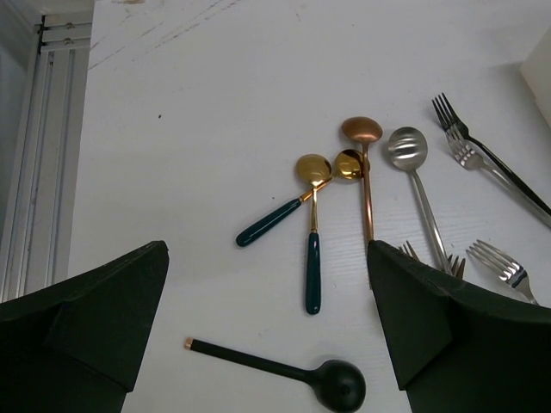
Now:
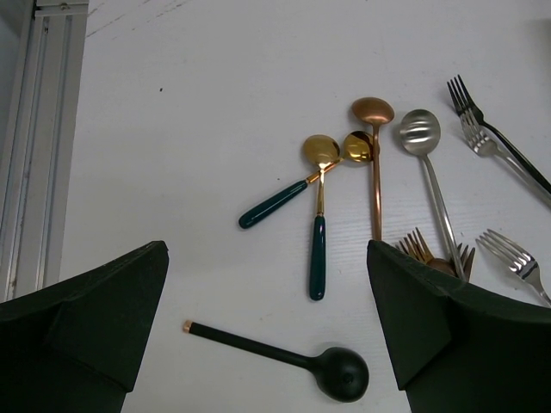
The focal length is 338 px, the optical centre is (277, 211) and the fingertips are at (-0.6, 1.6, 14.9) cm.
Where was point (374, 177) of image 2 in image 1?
[365, 193]
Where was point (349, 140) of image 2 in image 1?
[340, 158]
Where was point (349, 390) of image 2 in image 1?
[347, 401]
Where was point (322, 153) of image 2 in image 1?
[314, 172]
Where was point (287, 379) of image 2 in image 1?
[286, 392]
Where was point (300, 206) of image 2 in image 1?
[294, 224]
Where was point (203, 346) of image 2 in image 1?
[204, 362]
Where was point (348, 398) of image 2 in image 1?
[346, 410]
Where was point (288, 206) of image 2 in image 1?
[283, 224]
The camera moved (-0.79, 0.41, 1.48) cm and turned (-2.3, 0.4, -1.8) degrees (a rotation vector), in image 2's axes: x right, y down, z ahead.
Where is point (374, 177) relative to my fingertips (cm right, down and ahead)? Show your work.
In image 1: (365, 193)
Lens distortion: small
Corrected for the turn = (365, 193) rotated by (2.3, -0.4, 1.8) degrees = (363, 182)
Disparity in x = 363 − 374 = -11 px
Pixels from centre = 363 − 277 = 86 px
Depth = (focal length × move right − pixels from centre × move ahead) / disparity = (338 × (-0.79) − 86 × 1.48) / (-11) = (-267.02 − 127.28) / (-11) = -394.3 / (-11) = 35.8 cm
Right of the camera = (x − centre x) × depth / focal length = (374 − 277) × 35.8 / 338 = 10.3 cm
Down from the camera = (y − centre y) × depth / focal length = (177 − 211) × 35.8 / 338 = -3.6 cm
From the fingertips = (right, down, depth) − fingertips = (10.3, -3.6, 35.8) − (-0.6, 1.6, 14.9) = (10.9, -5.2, 20.9) cm
Between the fingers? no
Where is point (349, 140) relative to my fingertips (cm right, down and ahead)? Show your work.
In image 1: (340, 158)
Lens distortion: small
Corrected for the turn = (340, 158) rotated by (2.3, -0.4, 1.8) degrees = (340, 146)
Disparity in x = 340 − 349 = -9 px, too small to triangulate
Depth by eye ≈ 37.7 cm
Right of the camera = (x − centre x) × depth / focal length = (349 − 277) × 37.7 / 338 = 8.0 cm
Down from the camera = (y − centre y) × depth / focal length = (140 − 211) × 37.7 / 338 = -7.9 cm
From the fingertips = (right, down, depth) − fingertips = (8.0, -7.9, 37.7) − (-0.6, 1.6, 14.9) = (8.6, -9.5, 22.8) cm
Between the fingers? no
